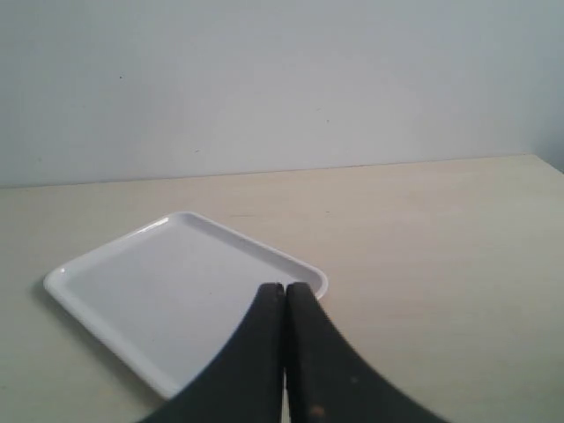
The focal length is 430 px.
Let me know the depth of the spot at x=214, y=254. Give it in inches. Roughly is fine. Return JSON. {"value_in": 20}
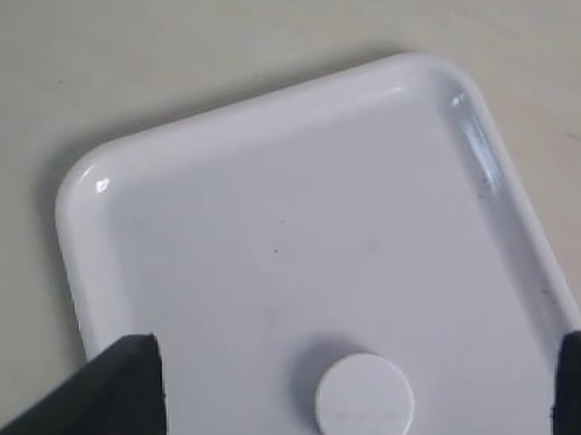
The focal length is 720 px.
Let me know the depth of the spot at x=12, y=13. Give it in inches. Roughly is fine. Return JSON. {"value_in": 14}
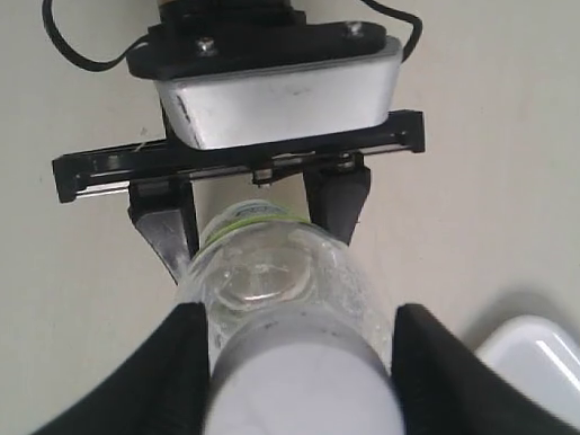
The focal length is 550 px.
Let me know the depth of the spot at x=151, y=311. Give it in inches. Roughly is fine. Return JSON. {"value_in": 13}
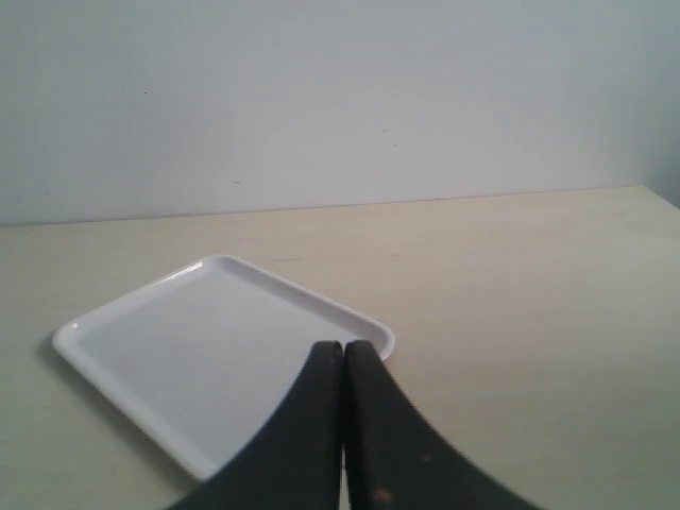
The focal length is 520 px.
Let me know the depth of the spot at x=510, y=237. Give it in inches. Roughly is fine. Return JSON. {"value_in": 24}
